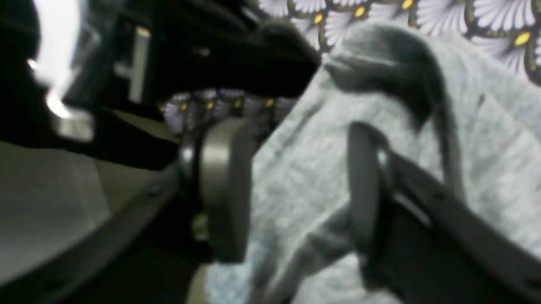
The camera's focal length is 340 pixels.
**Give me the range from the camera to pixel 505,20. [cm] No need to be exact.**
16 centimeters

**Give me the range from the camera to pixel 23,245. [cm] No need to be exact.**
116 centimeters

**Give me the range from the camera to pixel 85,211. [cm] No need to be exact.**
139 centimeters

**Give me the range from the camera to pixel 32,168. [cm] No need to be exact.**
139 centimeters

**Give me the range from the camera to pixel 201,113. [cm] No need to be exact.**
26 centimeters

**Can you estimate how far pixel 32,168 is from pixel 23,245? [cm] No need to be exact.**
35 centimeters

